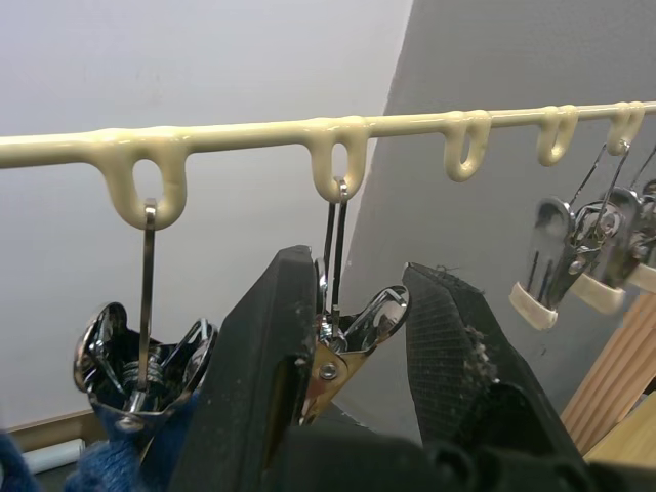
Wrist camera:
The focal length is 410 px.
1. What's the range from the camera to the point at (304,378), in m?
approximately 0.066 meters
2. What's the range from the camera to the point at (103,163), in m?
approximately 0.080 meters
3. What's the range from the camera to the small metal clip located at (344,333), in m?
approximately 0.104 meters
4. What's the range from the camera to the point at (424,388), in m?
approximately 0.078 meters
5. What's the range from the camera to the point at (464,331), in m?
approximately 0.071 meters
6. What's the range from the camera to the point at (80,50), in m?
approximately 0.584 meters
